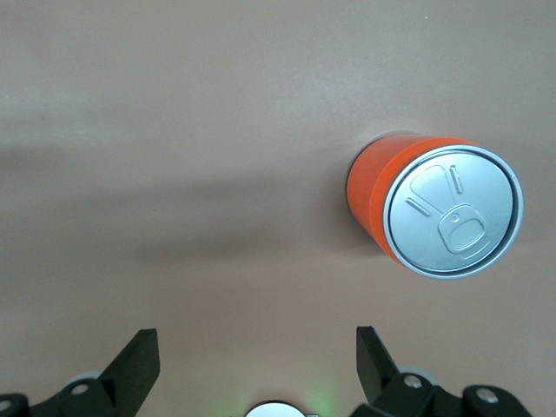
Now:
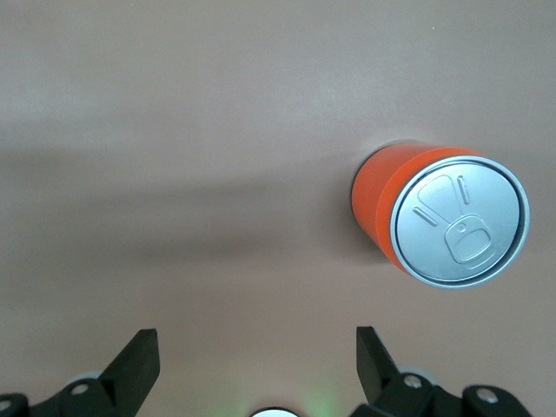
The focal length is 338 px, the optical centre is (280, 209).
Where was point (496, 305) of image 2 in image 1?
[494, 295]
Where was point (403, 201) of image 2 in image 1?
[395, 192]
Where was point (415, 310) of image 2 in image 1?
[413, 302]
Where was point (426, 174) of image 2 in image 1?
[419, 164]
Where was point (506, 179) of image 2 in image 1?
[498, 168]
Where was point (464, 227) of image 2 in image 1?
[457, 217]
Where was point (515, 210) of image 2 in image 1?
[508, 199]
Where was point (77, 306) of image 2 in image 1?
[76, 303]
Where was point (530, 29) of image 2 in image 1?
[524, 17]
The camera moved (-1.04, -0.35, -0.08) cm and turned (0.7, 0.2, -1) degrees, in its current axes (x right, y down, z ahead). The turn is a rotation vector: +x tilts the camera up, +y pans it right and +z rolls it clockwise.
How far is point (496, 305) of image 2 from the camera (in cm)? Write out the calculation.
In image 1: (494, 295)
Lens distortion: small
With the camera's turn undone = (494, 295) rotated by (-0.7, -0.2, 1) degrees = (491, 303)
Disparity in x = 491 - 496 = -5 px, too small to triangulate
Estimated depth ~ 63.7 cm
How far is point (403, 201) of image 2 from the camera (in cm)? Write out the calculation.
In image 1: (395, 192)
Lens distortion: small
With the camera's turn undone = (395, 192) rotated by (-0.7, -0.2, 1) degrees = (394, 198)
Disparity in x = 394 - 403 = -9 px, too small to triangulate
Estimated depth ~ 39.6 cm
